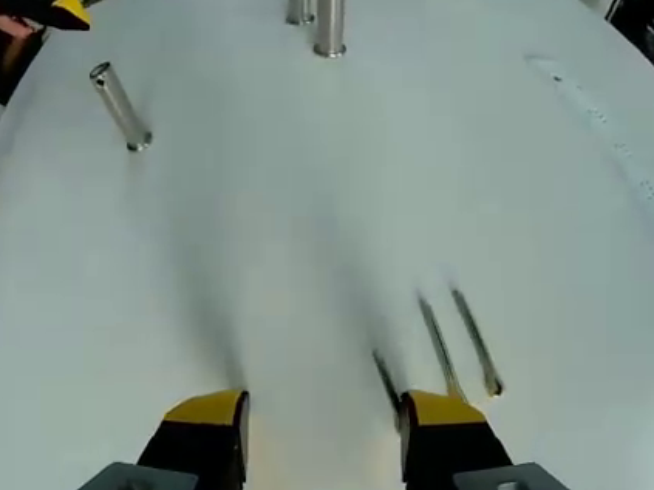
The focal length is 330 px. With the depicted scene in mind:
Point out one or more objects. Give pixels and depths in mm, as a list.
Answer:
- cotter pins (433, 342): 135 mm

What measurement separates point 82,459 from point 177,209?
145 millimetres

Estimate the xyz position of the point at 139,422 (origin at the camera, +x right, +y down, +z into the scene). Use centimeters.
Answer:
(-8.3, 8.0, 11.3)

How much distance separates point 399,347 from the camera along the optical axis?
0.438 feet

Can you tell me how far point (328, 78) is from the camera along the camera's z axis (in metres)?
0.21

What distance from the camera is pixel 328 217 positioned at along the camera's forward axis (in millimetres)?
160

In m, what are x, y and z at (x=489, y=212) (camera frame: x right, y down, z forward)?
(0.090, -0.018, 0.165)

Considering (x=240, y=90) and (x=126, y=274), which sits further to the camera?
(x=240, y=90)

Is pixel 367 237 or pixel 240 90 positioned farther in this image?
pixel 240 90

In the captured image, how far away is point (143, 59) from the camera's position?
9.07 inches

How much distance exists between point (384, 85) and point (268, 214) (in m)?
0.13

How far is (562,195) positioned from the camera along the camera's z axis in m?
0.17

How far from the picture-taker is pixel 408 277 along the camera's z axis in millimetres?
147

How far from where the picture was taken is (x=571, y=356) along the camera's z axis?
0.426 feet

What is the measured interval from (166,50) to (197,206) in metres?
0.19

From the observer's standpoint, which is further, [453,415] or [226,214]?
[226,214]

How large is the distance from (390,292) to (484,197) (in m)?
0.08

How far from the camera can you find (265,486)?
0.11m
